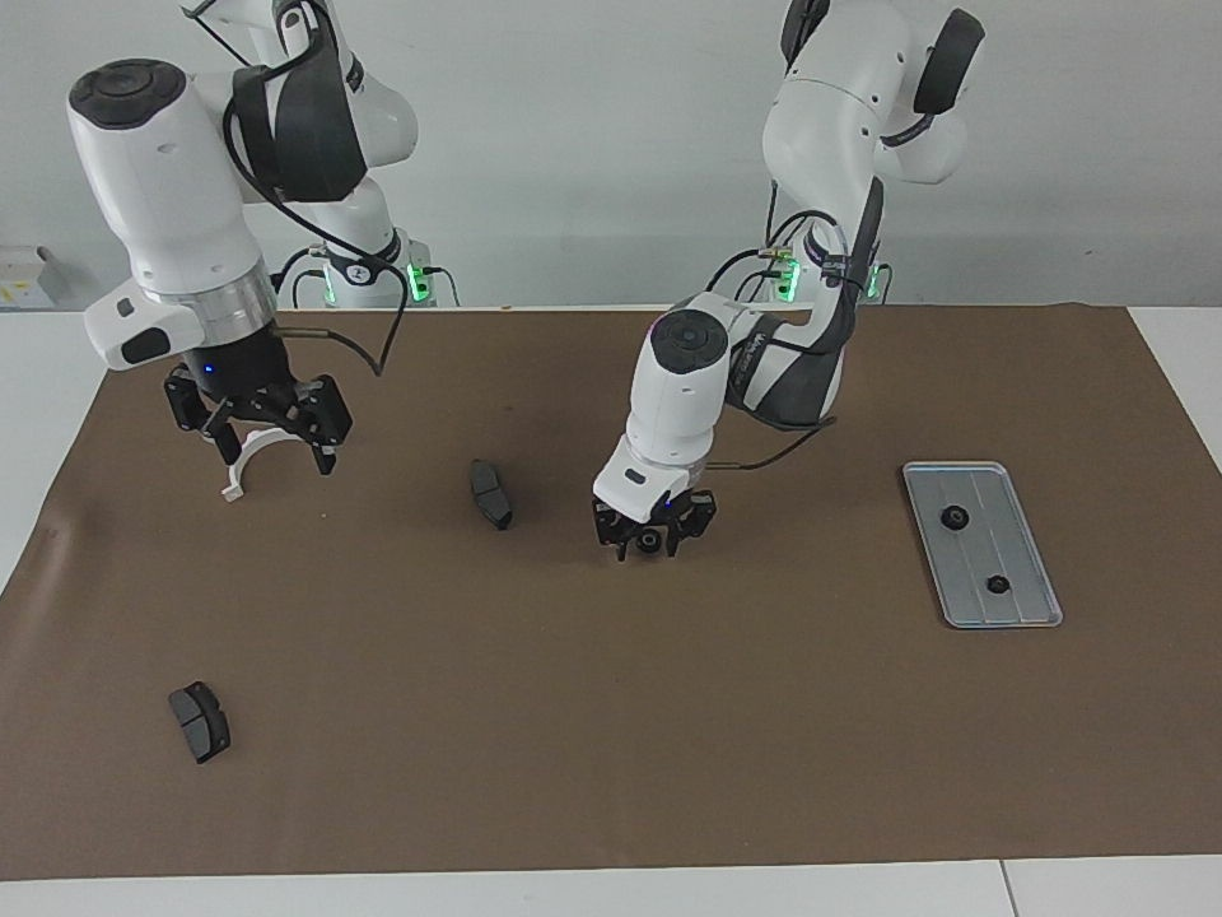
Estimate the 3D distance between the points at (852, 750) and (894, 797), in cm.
6.0
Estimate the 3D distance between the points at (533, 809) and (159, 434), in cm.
72.9
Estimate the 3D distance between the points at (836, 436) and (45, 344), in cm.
118.2
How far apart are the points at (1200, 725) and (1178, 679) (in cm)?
5.3
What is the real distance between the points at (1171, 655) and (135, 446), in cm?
134.8
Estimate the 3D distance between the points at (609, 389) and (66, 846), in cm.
81.8
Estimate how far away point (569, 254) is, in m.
1.949
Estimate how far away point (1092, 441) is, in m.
1.109
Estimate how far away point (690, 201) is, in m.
1.849
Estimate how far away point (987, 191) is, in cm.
185.1
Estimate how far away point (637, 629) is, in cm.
92.6
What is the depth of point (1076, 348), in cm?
121.1
